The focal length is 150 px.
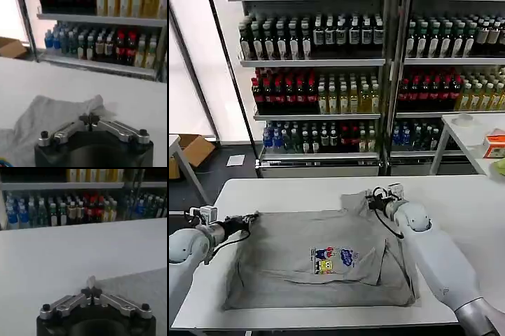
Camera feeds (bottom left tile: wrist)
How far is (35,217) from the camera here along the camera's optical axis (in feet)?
3.579

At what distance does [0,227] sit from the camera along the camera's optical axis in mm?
970

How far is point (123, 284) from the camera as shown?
0.812ft

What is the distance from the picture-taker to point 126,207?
1209 mm

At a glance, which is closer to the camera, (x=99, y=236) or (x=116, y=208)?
(x=99, y=236)

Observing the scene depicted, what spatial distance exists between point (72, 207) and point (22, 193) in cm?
39.5

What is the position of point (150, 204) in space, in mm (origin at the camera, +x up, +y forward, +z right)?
(428, 1345, 599)

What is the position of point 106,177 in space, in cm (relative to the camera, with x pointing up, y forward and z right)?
(55.1, 111.0, 16.9)

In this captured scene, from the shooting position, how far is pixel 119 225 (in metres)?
0.420

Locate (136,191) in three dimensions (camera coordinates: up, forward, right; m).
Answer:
(0.451, 1.111, 0.394)

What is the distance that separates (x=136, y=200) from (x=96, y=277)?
1077 millimetres

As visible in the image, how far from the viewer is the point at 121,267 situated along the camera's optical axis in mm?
285

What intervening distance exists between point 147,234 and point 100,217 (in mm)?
912

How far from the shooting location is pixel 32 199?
1.085 meters

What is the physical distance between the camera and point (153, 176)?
1245 mm

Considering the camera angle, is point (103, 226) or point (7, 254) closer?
point (7, 254)

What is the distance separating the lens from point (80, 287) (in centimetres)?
24.1

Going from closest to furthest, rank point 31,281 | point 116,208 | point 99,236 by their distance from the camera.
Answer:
point 31,281, point 99,236, point 116,208

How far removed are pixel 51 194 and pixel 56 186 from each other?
0.761 feet

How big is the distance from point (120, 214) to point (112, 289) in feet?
3.811

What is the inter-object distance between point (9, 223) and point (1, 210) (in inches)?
4.02

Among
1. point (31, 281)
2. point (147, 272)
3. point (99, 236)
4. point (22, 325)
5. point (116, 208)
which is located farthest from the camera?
point (116, 208)

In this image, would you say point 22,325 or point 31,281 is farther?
point 31,281
